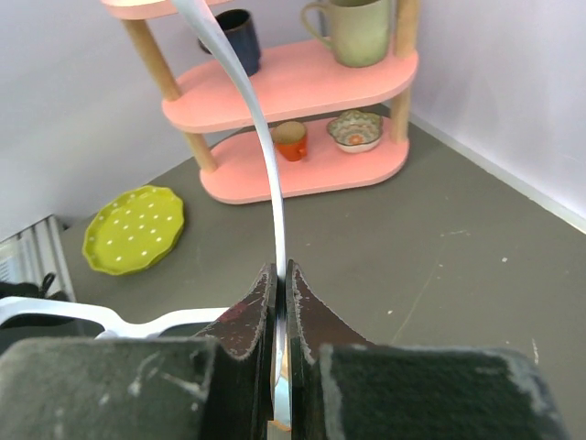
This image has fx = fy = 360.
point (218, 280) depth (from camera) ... 589 mm
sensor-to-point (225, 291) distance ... 575 mm
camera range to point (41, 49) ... 570 mm
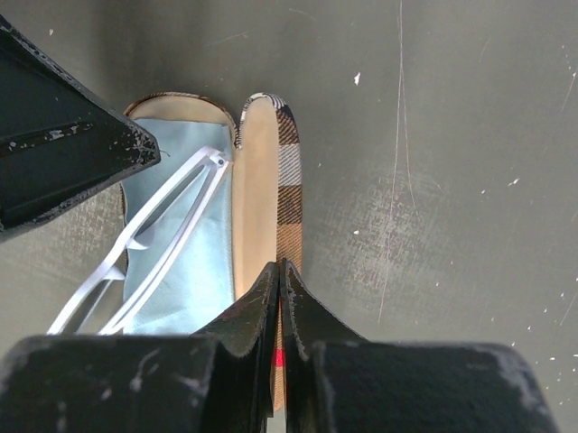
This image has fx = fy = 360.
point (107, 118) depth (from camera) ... 137 mm
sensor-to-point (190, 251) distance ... 201 mm
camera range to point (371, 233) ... 219 mm
